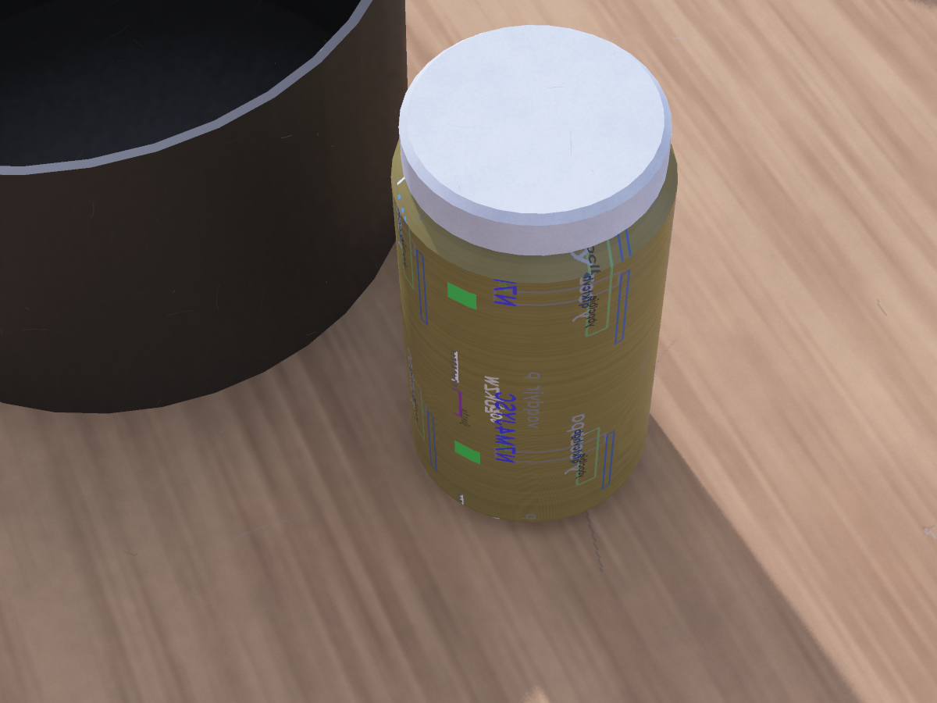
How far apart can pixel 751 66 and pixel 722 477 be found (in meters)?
0.175

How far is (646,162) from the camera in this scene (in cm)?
40.5

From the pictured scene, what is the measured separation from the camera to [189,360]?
20.47 inches

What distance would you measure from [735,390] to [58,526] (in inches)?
8.32

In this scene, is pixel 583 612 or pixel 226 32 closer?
pixel 583 612

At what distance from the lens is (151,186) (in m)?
0.453

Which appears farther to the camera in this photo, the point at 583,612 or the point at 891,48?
the point at 891,48

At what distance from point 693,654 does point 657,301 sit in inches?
4.15

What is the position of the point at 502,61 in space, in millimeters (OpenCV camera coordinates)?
(8, -72, 425)

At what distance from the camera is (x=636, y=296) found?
0.431 m

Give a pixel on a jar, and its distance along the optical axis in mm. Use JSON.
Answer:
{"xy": [532, 266], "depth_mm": 409}

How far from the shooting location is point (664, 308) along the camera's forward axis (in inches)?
21.82

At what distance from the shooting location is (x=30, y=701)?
18.82 inches

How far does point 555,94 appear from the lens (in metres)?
0.418

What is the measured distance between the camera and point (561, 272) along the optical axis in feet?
1.342

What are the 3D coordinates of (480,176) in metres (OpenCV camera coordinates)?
(0.003, -0.041, 0.403)

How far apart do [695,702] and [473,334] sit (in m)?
0.126

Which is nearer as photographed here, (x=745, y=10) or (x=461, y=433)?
(x=461, y=433)
